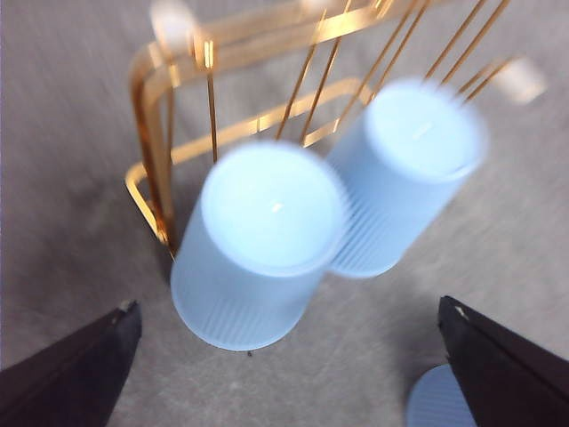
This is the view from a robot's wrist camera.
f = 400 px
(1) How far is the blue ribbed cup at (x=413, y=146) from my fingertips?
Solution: approx 104 millimetres
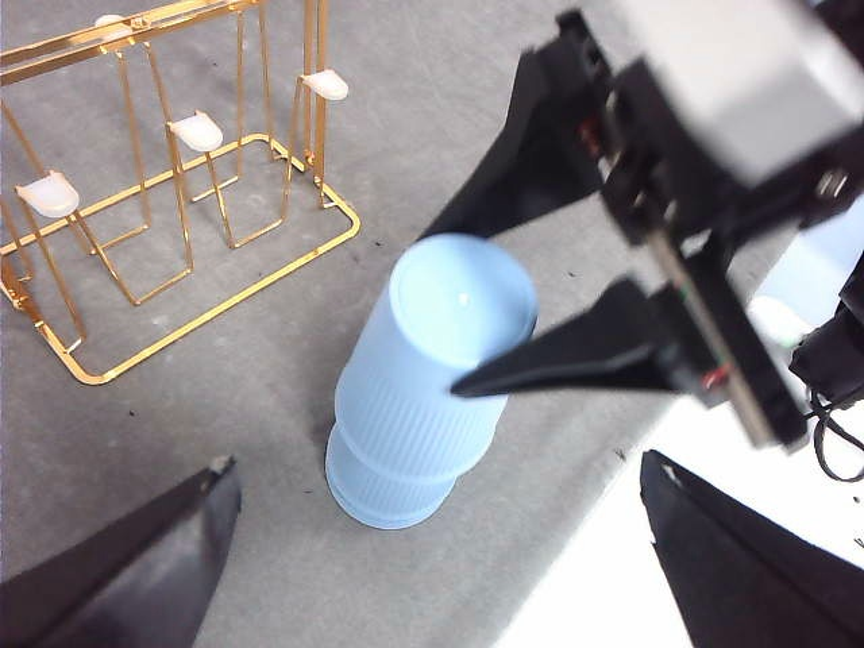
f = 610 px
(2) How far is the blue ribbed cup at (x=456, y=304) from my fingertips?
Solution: approx 111 millimetres
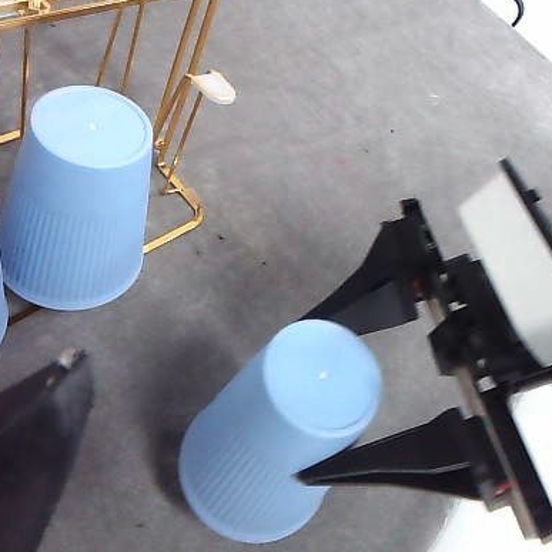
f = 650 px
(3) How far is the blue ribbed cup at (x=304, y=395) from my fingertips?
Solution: approx 164 millimetres
